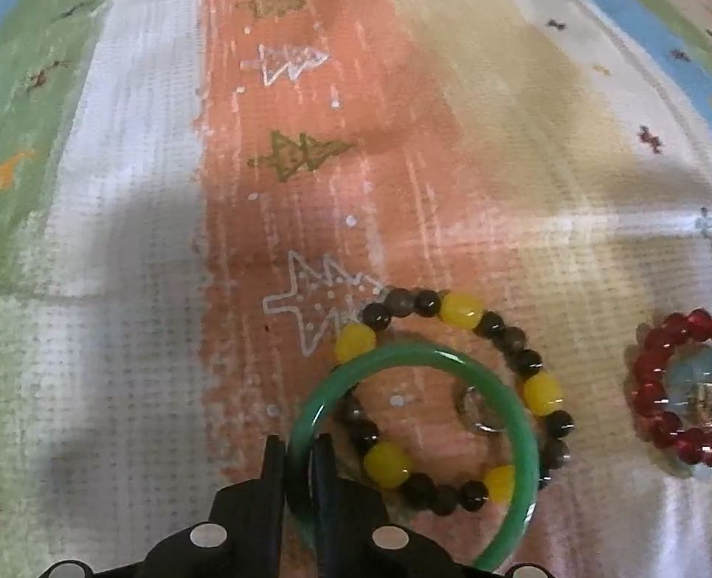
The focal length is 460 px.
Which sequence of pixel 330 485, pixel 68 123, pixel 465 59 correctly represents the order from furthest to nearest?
pixel 465 59
pixel 68 123
pixel 330 485

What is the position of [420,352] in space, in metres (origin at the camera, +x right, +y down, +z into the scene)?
(0.018, 0.017, 0.127)

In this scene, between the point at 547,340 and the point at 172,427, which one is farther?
the point at 547,340

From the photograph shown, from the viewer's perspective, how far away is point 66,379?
12.3 cm

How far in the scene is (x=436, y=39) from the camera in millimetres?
227

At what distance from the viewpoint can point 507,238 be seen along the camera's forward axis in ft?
0.546

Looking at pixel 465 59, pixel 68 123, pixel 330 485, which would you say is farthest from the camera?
pixel 465 59

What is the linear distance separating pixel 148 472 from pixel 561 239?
0.170 m

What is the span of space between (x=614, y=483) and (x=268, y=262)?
145mm

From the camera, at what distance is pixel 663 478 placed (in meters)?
0.129

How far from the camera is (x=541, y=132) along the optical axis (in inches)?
7.68

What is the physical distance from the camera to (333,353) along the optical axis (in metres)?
0.143

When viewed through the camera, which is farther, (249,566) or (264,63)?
(264,63)

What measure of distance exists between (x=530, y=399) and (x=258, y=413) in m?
0.088

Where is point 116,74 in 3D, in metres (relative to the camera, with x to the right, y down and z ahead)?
(-0.121, -0.119, 0.197)

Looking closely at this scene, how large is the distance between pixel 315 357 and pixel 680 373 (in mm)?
144

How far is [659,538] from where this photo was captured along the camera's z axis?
0.389ft

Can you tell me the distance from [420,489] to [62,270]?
5.68 inches

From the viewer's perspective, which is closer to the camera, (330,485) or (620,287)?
(330,485)

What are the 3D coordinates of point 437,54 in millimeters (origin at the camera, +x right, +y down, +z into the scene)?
(47, -126, 219)

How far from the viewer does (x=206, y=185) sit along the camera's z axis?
6.54 inches

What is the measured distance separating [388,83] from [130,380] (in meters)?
0.172

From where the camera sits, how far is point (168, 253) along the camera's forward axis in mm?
150
